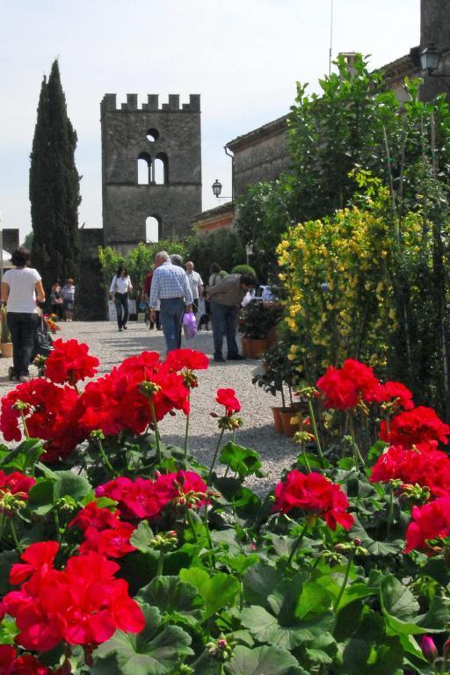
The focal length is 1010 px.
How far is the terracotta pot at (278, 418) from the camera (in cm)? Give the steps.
Endpoints: (277, 406), (278, 433)
Actual size: about 22.6 cm
Size in the image = sqrt((278 - 277)^2 + (433 - 406)^2) = 27 px
Depth = focal length * actual size / size in the image = 1010 * 22.6 / 27 = 845.4 cm
